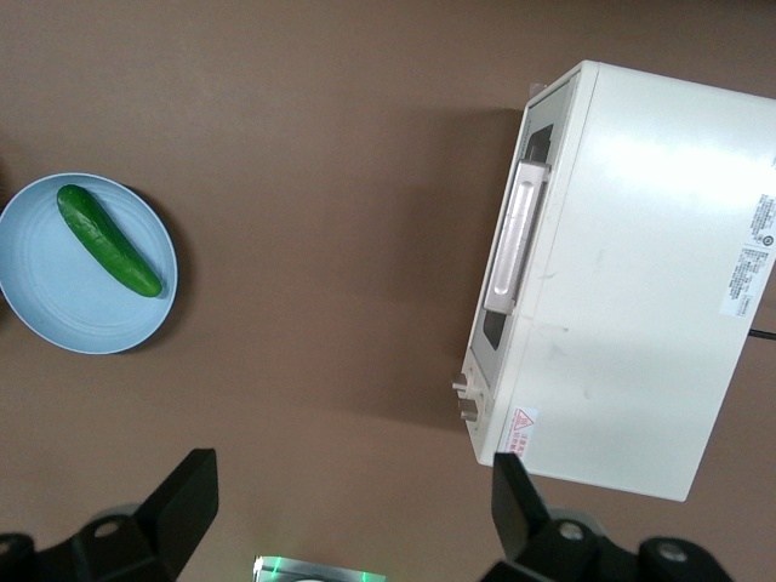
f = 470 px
distance, fingertips to the handle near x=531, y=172: 31.1 cm
